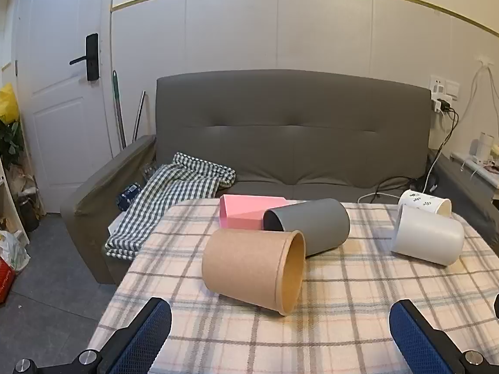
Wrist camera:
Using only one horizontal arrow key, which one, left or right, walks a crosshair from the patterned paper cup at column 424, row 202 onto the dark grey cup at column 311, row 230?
left
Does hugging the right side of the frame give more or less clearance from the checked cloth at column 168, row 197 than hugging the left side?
more
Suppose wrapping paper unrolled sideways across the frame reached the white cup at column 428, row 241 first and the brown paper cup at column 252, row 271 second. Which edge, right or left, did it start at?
right
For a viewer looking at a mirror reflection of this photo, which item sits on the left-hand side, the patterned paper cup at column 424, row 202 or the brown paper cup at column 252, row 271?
the patterned paper cup
